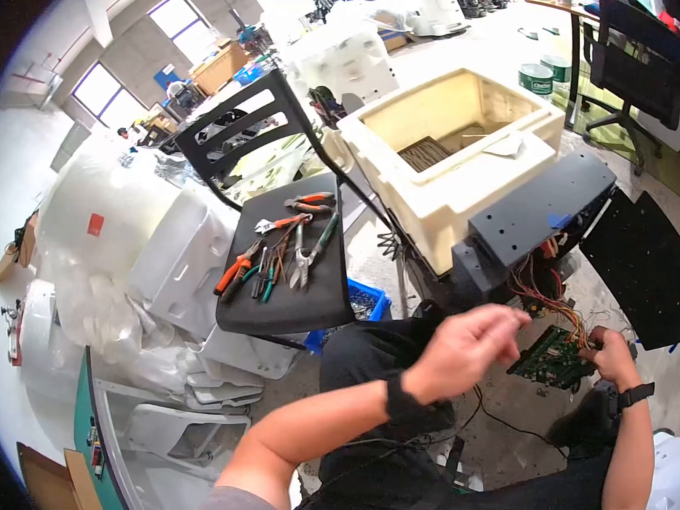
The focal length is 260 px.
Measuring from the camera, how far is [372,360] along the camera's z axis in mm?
397

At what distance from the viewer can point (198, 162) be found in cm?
63.4

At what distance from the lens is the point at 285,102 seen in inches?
19.34

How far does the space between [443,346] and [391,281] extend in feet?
2.524

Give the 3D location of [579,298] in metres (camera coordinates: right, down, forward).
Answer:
(0.823, 0.140, 0.616)

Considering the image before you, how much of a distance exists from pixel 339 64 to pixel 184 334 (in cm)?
135.0

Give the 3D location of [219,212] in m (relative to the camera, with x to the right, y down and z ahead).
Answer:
(-0.373, -0.132, 0.747)

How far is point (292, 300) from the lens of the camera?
0.562 metres

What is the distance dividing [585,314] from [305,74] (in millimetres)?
1552

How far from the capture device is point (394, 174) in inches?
15.55

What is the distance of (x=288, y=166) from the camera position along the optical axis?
95.3 cm

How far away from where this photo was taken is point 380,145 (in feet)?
1.429

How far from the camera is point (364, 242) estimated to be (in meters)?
1.097

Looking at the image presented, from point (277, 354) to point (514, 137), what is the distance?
96.6cm

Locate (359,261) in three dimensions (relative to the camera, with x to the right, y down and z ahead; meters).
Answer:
(0.080, 0.027, 1.077)

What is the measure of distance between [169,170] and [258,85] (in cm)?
49.5

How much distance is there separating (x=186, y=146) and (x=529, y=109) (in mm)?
850

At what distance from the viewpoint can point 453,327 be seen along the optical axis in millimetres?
224
